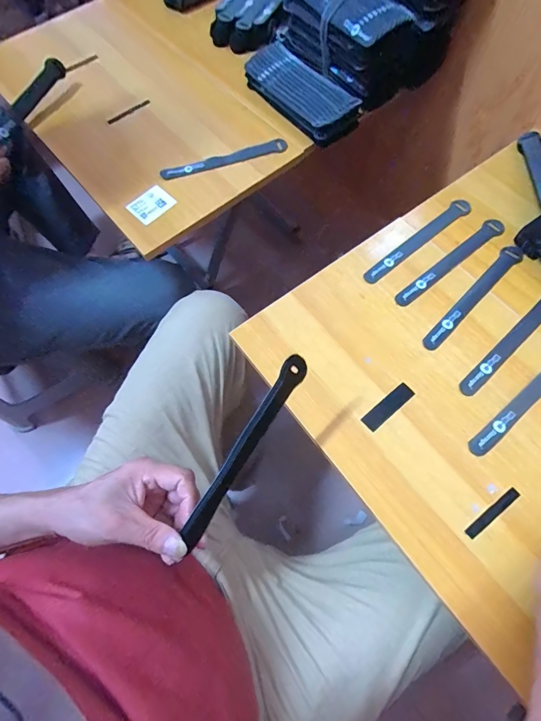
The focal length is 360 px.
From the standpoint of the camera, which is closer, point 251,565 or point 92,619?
point 92,619

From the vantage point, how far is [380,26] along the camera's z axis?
0.507 m

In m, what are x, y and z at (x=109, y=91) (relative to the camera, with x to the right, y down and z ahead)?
(-0.279, -0.466, 0.617)

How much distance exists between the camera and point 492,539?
0.353 m

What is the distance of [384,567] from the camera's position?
0.422 metres

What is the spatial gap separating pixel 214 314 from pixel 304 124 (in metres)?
0.336

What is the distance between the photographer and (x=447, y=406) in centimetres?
40.5

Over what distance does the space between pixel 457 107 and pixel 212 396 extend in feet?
2.200

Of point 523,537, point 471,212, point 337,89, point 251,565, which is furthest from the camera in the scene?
point 337,89

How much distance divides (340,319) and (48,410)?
0.797 metres

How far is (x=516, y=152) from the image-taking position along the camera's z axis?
1.777 feet

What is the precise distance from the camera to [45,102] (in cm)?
60.9

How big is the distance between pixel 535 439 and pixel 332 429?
0.725ft

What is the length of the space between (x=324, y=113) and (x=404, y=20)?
15.6cm

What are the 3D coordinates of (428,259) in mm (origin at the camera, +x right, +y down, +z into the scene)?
(213, -136, 479)

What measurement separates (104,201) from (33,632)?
2.722ft

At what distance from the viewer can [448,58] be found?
58.4 centimetres

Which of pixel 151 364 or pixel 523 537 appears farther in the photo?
pixel 151 364

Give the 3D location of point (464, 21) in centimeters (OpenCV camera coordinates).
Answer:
(29.5, -51.7, 54.2)

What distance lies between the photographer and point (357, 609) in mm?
394

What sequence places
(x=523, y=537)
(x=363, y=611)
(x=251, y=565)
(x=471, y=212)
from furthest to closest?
(x=471, y=212), (x=251, y=565), (x=363, y=611), (x=523, y=537)

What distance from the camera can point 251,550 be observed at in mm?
470

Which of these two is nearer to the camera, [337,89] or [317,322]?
[317,322]
